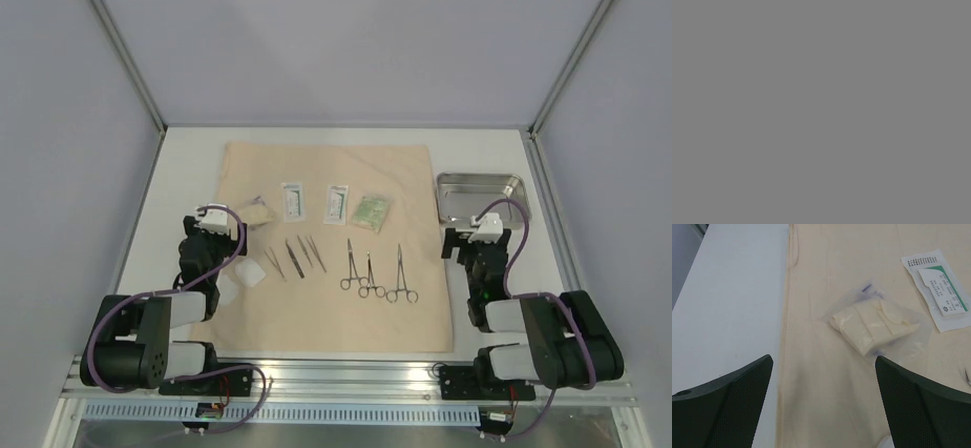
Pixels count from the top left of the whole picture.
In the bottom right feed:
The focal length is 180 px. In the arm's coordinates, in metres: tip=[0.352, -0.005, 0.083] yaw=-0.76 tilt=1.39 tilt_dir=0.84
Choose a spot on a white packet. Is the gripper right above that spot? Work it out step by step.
White packet: pixel (938, 289)
Where the gripper would land: (832, 383)
Gap right in the picture ≈ 0.145 m
Gap up in the picture ≈ 0.119 m
Picture right, in the arm's axes = (cos(yaw), sin(yaw)) = (cos(-0.76), sin(-0.76)) = (0.725, -0.689)
Picture up, in the arm's axes = (-sin(yaw), cos(yaw)) = (0.689, 0.725)
Move = gap right × picture right + gap up × picture up = 0.145 × (0.725, -0.689) + 0.119 × (0.689, 0.725) = (0.187, -0.014) m
Target = tip + move = (0.352, -0.005) + (0.187, -0.014) = (0.539, -0.019) m
Distance to move = √(0.187² + (-0.014)²) = 0.188 m
Lined up (within 0.02 m)? 0.188 ≥ 0.02, so no
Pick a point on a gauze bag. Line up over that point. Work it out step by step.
Gauze bag: pixel (873, 328)
Where the gripper would land: (832, 383)
Gap right in the picture ≈ 0.050 m
Gap up in the picture ≈ 0.055 m
Picture right, in the arm's axes = (cos(yaw), sin(yaw)) = (cos(-0.76), sin(-0.76)) = (0.725, -0.689)
Picture up, in the arm's axes = (-sin(yaw), cos(yaw)) = (0.689, 0.725)
Move = gap right × picture right + gap up × picture up = 0.050 × (0.725, -0.689) + 0.055 × (0.689, 0.725) = (0.074, 0.005) m
Target = tip + move = (0.352, -0.005) + (0.074, 0.005) = (0.426, 0.000) m
Distance to move = √(0.074² + 0.005²) = 0.074 m
Lined up already (within 0.02 m)? 0.074 ≥ 0.02, so no
